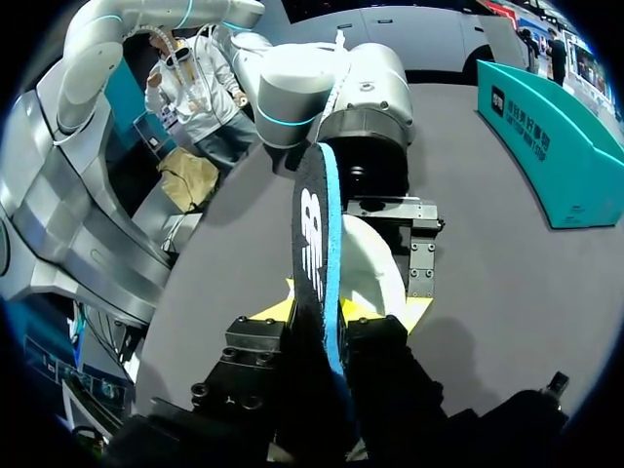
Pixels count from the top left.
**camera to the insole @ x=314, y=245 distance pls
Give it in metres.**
0.095 m

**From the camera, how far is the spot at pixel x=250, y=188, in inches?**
15.3 in

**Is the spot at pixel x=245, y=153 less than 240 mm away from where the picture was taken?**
no

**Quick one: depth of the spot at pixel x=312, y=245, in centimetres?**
9.6 cm

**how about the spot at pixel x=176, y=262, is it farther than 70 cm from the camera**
no

